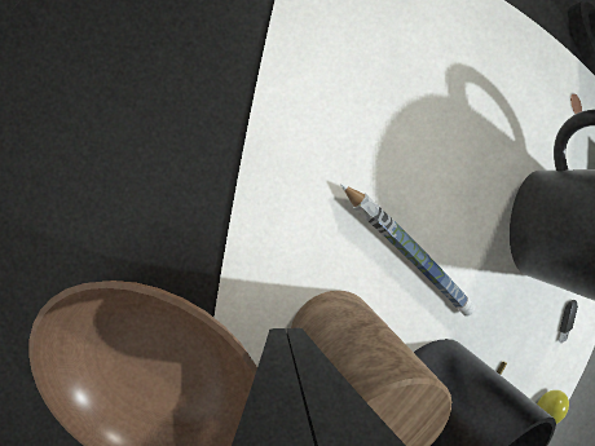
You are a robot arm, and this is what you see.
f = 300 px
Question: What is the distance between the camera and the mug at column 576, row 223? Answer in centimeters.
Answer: 10.2 cm

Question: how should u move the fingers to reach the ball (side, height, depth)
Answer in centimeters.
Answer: 27.9 cm to the right; 14.1 cm down; 3.2 cm forward

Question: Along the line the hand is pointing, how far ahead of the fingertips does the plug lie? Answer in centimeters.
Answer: 4.0 cm

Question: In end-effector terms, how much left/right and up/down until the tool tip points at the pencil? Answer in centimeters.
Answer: 6.9 cm to the right; 2.5 cm up

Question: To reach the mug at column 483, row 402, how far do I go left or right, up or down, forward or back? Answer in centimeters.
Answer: 9.7 cm to the right; 4.2 cm down; 2.2 cm back

